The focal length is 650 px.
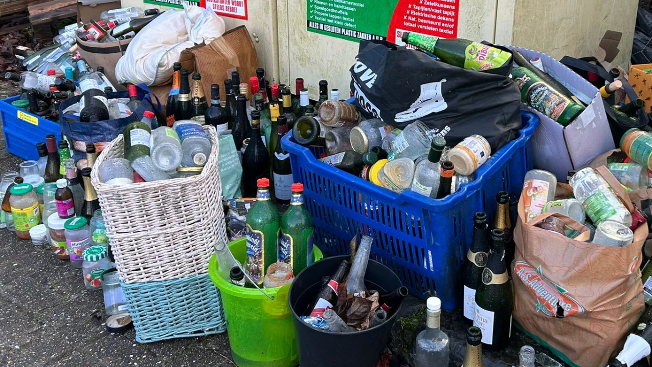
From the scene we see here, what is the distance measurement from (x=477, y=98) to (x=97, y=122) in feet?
6.79

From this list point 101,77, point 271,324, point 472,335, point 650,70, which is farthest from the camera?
point 101,77

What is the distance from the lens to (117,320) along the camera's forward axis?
10.1 feet

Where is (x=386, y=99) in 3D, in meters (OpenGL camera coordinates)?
(0.27, 0.37, -2.88)

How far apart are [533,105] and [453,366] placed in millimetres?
1244

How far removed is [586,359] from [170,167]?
1829 millimetres

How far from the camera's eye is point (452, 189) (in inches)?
99.8

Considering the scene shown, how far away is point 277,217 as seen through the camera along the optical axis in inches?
108

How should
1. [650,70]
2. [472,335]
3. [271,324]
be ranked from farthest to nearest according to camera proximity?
1. [650,70]
2. [271,324]
3. [472,335]

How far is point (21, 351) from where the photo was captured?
2964 mm

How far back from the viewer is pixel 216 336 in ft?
9.78

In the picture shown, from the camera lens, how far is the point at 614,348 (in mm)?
2123

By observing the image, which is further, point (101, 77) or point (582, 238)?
point (101, 77)

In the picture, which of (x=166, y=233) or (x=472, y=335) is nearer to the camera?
(x=472, y=335)

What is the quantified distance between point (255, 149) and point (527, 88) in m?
1.69

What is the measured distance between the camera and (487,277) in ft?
7.75

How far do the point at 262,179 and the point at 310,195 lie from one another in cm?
41

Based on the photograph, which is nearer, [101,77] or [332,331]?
[332,331]

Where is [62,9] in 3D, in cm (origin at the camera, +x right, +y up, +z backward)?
(-260, 172, -682)

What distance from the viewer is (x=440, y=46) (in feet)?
10.0

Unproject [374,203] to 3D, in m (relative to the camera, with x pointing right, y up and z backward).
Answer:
(0.20, -0.08, -2.66)

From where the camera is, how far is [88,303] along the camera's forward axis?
10.7 feet

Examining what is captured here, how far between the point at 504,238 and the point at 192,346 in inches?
57.5
